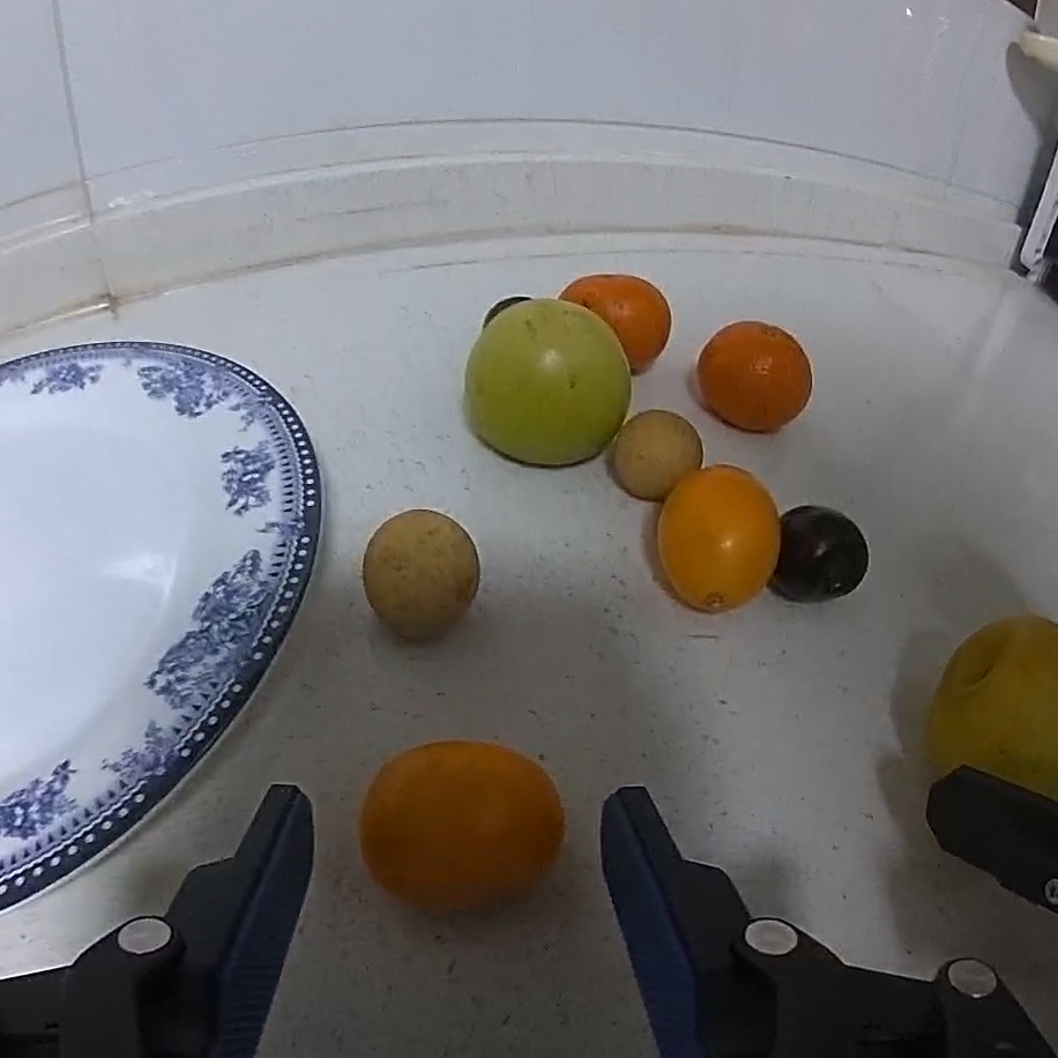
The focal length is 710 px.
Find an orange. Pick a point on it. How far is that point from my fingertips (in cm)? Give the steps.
Where the fingertips would meet: pixel (455, 806), depth ≈ 13.1 cm
Orange: pixel (461, 819), depth ≈ 11.1 cm
Forward = object depth − fingertip depth = 11.1 − 13.1 = -2.0 cm
Right of the fingertips ≈ 0.1 cm
Down from the fingertips ≈ -0.3 cm
Straight-line distance = √(forward² + right² + down²) = √((-2.0)² + 0.1² + (-0.3)²) = 2.0 cm
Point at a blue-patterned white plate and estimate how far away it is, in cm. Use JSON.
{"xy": [37, 590], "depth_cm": 16.9}
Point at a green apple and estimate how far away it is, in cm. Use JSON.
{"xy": [544, 377], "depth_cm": 18.3}
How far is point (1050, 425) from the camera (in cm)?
26.5
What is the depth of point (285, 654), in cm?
16.3
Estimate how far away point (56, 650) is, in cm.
15.7
